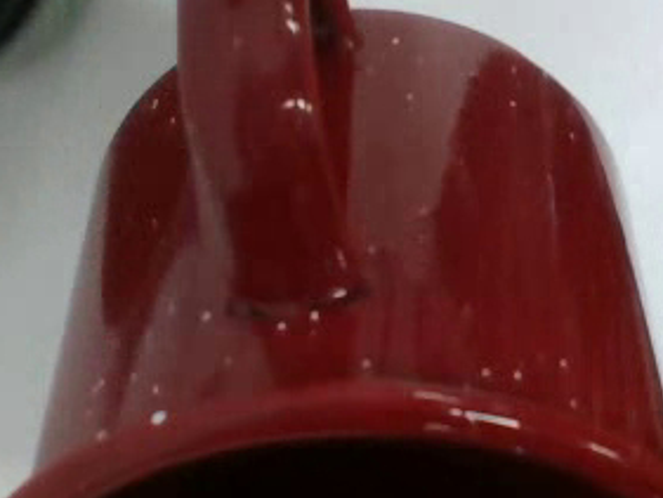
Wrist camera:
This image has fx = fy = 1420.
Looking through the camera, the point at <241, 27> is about 14.3cm away.
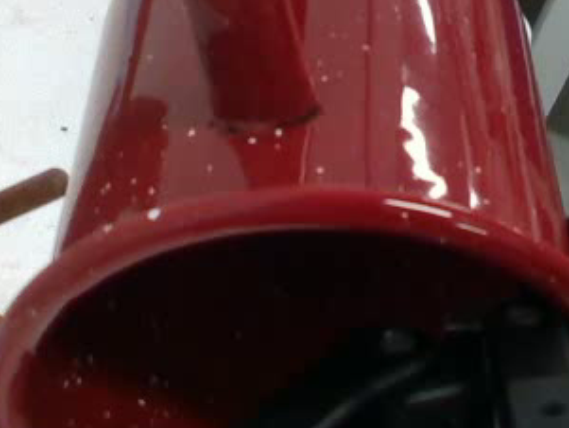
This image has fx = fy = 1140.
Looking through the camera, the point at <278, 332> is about 22.5cm away.
